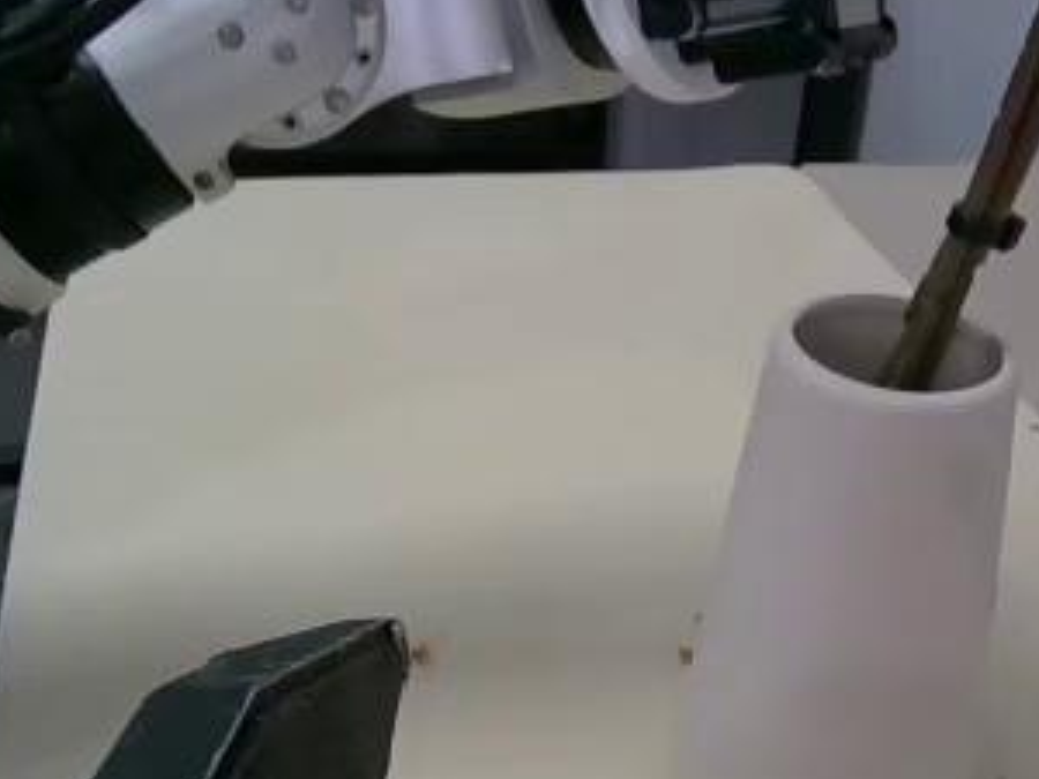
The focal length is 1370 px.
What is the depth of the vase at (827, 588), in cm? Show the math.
Real size ≈ 6.6 cm
Edges: (717, 573), (991, 612)
Size in pixels = √((991 − 717)² + (612 − 573)²) = 277 px
Distance = focal length × real size / size in pixels = 1370 × 6.6 / 277 = 32.6 cm
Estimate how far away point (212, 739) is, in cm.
7.3
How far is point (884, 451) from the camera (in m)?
0.289
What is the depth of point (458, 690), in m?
0.406
